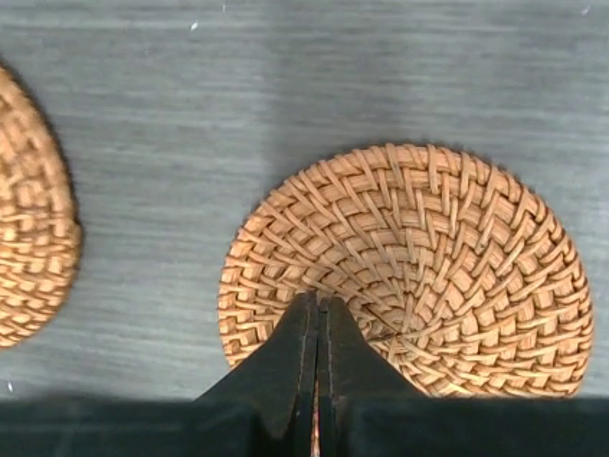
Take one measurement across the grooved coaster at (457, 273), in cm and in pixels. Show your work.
Actual size ≈ 9.1 cm
Opposite edges: (236, 240), (589, 294)
Size in the image = √((589 - 236)² + (294 - 240)²) = 357 px
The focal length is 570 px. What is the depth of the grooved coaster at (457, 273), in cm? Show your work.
Depth = focal length · actual size / size in the image = 570 · 9.1 / 357 = 14.5 cm
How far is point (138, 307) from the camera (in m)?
0.169
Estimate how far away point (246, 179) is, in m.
0.150
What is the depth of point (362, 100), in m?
0.138
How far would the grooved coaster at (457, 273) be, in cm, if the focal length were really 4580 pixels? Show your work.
Depth = focal length · actual size / size in the image = 4580 · 9.1 / 357 = 116.7 cm
